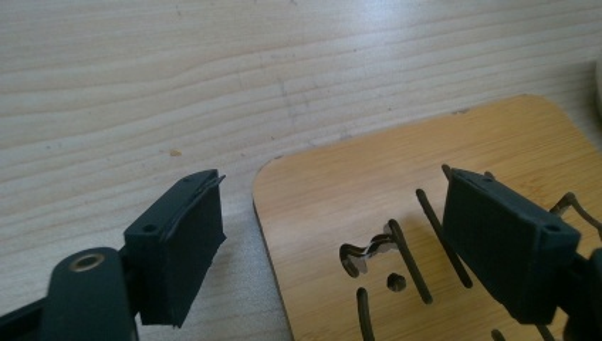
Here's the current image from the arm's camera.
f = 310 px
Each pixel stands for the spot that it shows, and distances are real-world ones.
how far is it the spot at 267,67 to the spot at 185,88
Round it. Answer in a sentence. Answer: I get 4 cm.
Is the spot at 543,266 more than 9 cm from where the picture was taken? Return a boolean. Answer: False
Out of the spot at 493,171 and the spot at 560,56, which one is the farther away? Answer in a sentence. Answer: The more distant is the spot at 560,56.
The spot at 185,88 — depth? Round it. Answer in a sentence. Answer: The depth is 14 cm.
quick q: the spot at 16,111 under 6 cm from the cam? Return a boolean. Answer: False
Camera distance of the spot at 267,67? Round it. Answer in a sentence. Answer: Its depth is about 15 cm.
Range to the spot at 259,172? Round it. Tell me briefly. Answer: Estimated at 12 cm.
